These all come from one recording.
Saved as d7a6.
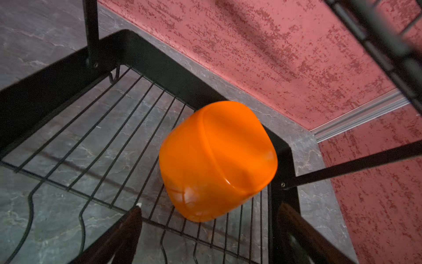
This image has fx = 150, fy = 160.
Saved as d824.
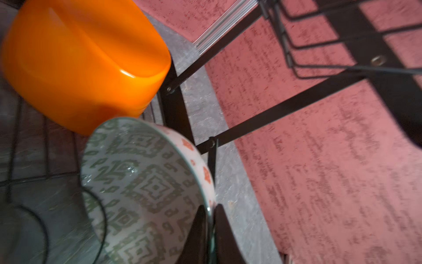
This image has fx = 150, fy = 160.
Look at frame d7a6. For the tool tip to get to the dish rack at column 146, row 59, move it 3.1 inches left, 3.0 inches up and 5.9 inches forward.
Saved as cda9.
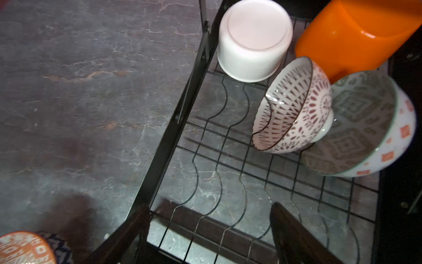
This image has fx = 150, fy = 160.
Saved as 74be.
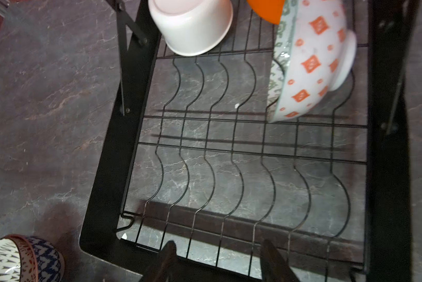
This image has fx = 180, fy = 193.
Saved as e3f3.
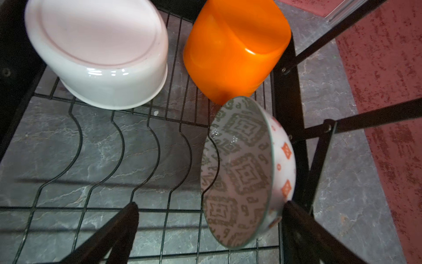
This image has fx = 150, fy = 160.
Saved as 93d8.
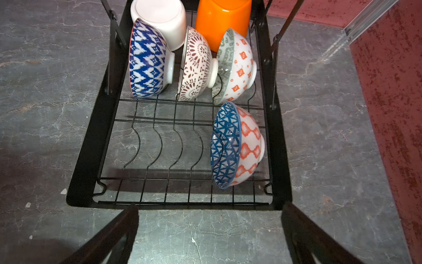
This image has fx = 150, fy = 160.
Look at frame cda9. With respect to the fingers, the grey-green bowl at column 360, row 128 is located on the right.
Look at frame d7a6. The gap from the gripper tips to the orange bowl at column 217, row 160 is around 1.4 inches.
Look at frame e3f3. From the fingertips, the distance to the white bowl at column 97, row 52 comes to 5.3 inches.
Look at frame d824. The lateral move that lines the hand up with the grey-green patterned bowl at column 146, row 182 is 2.4 inches left.
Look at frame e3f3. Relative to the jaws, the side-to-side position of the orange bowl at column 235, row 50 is 1.1 inches right.
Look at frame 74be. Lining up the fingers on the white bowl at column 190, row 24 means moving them 1.0 inches left and 4.7 inches up.
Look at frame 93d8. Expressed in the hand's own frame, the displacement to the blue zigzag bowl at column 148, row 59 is 3.2 inches left, 2.9 inches up and 6.4 inches forward.
